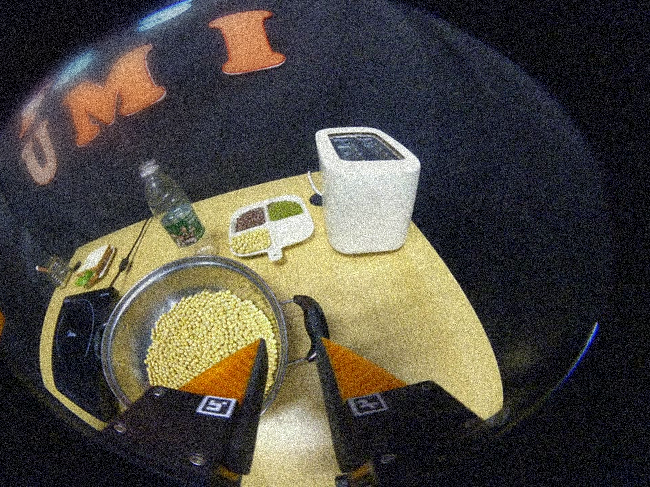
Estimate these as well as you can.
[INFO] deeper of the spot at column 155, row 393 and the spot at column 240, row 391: the spot at column 240, row 391
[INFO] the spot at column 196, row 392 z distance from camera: 6.3 centimeters
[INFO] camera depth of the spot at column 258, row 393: 8.0 centimeters
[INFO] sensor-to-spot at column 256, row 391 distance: 7.9 centimeters
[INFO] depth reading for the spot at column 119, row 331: 18.6 centimeters
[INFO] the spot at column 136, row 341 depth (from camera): 20.2 centimeters
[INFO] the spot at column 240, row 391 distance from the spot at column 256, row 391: 1.0 centimeters
